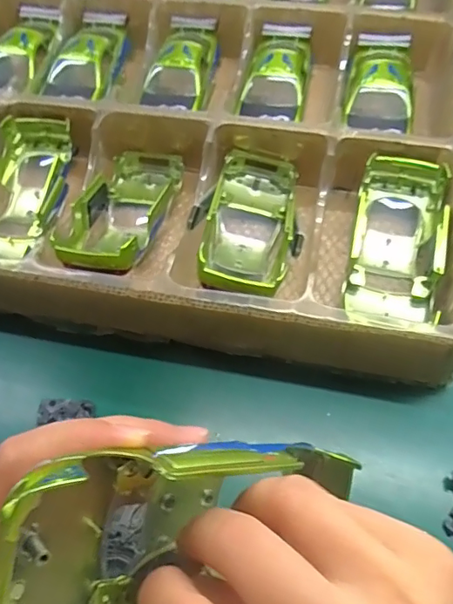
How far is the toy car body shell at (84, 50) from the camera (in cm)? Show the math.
Endpoints: (114, 12), (70, 97)
True size ≈ 8.2 cm
Apparent size = √((114 - 70)² + (97 - 12)²) = 96 px
Focal length ≈ 510 px
Distance from the camera = focal length × true size / apparent size = 510 × 8.2 / 96 = 43.6 cm
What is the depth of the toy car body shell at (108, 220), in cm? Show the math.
Endpoints: (167, 155), (79, 269)
True size ≈ 9.8 cm
Apparent size = √((167 - 79)² + (269 - 155)²) = 144 px
Distance from the camera = focal length × true size / apparent size = 510 × 9.8 / 144 = 34.7 cm
